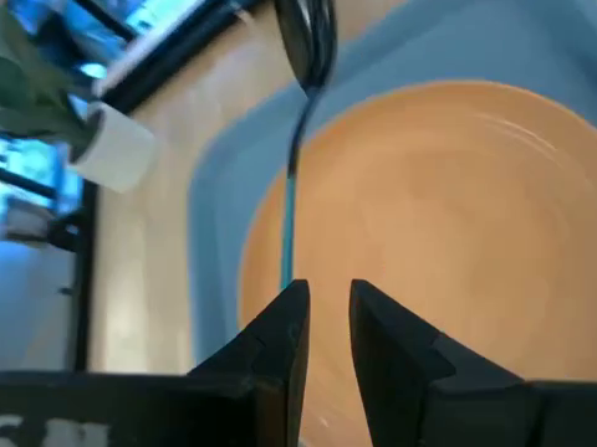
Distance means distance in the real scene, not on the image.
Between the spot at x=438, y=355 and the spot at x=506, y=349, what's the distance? ~18.4 cm
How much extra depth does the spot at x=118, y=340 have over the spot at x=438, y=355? ~36.9 cm
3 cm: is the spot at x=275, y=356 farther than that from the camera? yep
